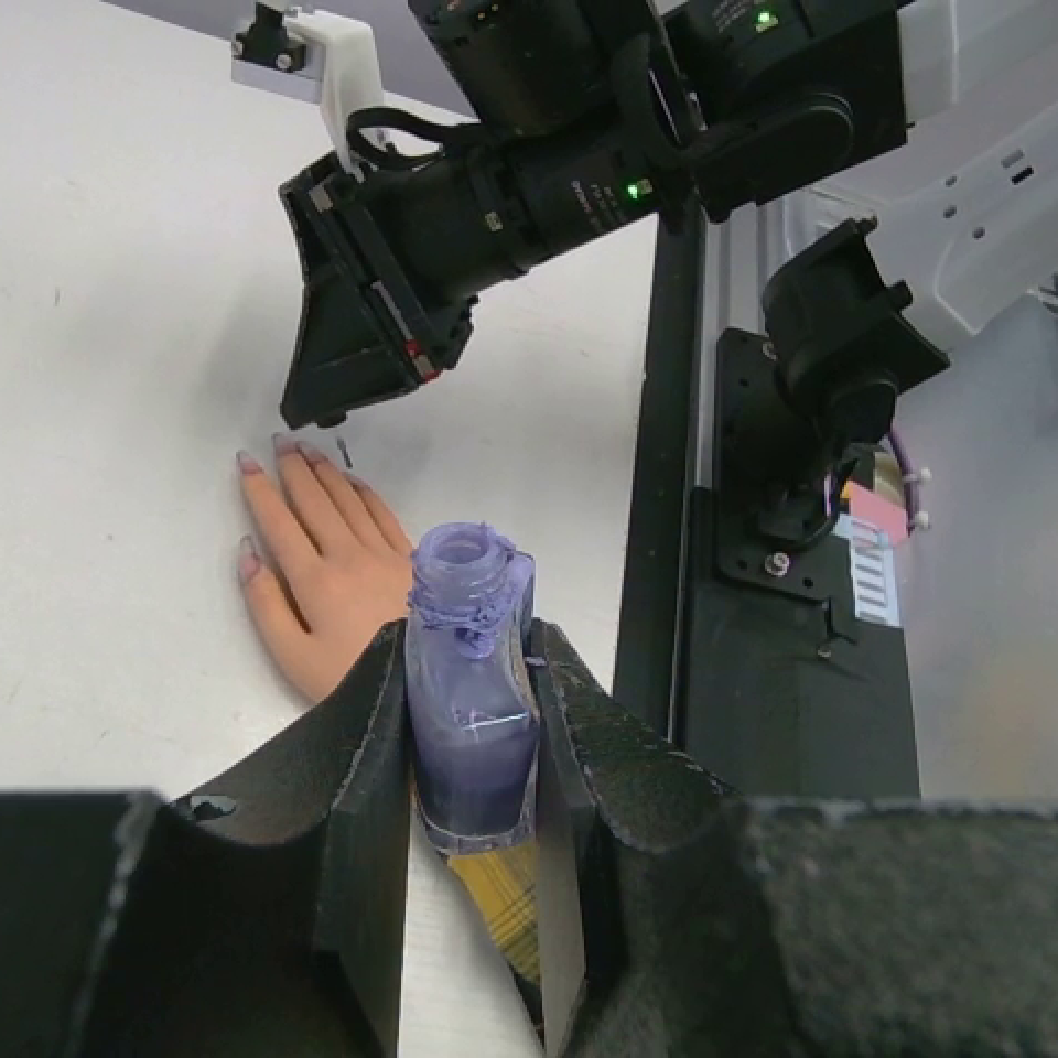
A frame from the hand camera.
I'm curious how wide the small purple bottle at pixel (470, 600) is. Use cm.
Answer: 1.6 centimetres
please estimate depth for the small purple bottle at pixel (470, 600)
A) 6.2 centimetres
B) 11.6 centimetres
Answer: B
